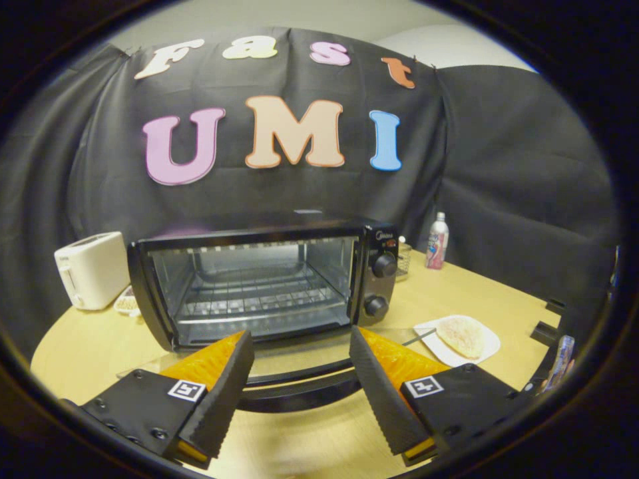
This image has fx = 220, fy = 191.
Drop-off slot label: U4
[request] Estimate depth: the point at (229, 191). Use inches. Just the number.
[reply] 25.4
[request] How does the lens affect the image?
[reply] The wide fisheye lens bends the view and leaves dark, rounded edges.
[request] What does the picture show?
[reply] A gripper's two jaws face a black toaster oven on a light wooden table, with colorful letters on a dark curtain behind it.
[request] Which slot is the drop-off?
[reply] The drop-off slot is U4.
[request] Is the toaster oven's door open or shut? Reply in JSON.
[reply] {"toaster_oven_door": "open"}
